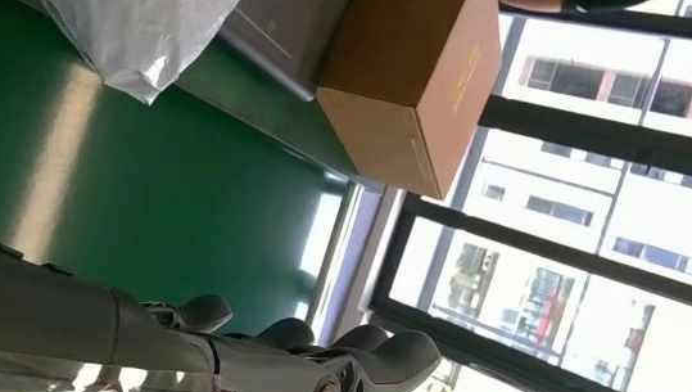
measured depth of the spot at (406, 13) (metres): 0.527
measured depth of the spot at (394, 67) (metres): 0.527
measured depth of the spot at (371, 37) (metres): 0.535
measured depth of the spot at (365, 44) (metres): 0.536
